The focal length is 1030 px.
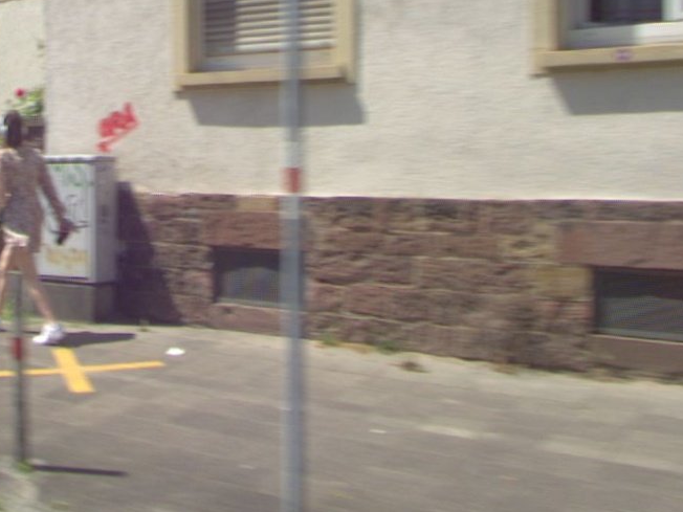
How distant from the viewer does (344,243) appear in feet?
24.3

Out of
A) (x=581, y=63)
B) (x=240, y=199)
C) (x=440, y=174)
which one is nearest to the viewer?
(x=581, y=63)

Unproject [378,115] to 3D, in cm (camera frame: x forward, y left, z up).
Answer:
(728, -24, 93)

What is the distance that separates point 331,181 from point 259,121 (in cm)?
72

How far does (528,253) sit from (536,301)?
28 centimetres

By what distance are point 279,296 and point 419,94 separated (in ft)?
5.78

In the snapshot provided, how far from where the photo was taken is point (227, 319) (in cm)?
780

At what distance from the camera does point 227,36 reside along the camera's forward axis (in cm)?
787

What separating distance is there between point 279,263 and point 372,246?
0.78 metres

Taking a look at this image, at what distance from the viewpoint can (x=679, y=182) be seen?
6578mm

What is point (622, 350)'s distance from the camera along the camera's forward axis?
6712mm

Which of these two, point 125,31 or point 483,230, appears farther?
point 125,31

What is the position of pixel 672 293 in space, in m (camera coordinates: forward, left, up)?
(6.66, -1.84, -0.19)

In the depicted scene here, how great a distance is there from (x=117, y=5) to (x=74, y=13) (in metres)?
0.46

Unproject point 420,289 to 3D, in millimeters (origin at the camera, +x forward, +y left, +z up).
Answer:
(7211, -486, -208)

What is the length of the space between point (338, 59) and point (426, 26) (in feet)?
2.44

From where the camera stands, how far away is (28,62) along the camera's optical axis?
52.9 ft

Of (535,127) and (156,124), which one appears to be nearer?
(535,127)

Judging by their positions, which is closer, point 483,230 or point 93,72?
point 483,230

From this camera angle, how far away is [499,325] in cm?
697

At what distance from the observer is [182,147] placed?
26.1 feet

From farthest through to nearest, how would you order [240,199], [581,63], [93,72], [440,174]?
1. [93,72]
2. [240,199]
3. [440,174]
4. [581,63]

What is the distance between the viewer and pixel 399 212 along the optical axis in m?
7.22
